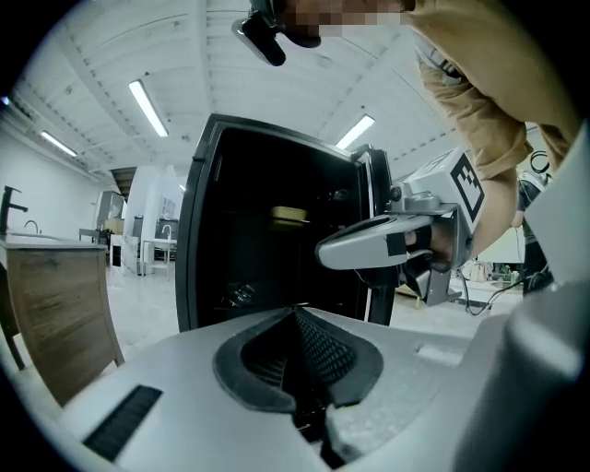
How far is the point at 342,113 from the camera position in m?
1.884

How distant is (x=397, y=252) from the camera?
0.097 meters

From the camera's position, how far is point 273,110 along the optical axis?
1.685 meters

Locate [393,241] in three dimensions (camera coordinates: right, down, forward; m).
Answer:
(0.078, 0.004, 0.097)

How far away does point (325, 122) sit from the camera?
2.022 metres

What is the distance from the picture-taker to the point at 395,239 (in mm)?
96

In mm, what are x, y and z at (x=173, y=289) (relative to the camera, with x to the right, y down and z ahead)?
(-1984, 873, 1762)

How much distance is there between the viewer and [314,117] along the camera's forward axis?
1.906m

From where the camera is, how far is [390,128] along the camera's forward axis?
1.969 m

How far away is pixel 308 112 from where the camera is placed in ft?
5.908

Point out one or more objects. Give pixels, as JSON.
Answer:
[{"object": "wooden cabinet", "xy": [55, 305]}]
